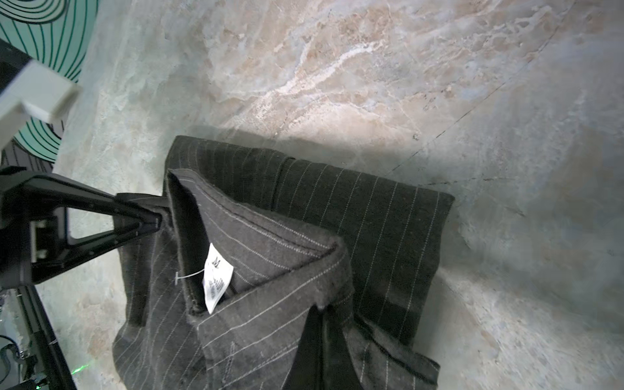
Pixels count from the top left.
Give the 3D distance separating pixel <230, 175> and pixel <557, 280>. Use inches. Around 8.5 in, point to point.
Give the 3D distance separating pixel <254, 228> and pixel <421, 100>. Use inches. Around 5.1 in, point to point.
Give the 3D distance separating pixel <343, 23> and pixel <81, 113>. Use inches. Around 19.0 in, point to point.
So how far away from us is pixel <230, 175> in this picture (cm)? Close to 18.5 cm.
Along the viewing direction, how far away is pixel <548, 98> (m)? Roughly 0.118 m.
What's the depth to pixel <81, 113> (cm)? Close to 38.3 cm.
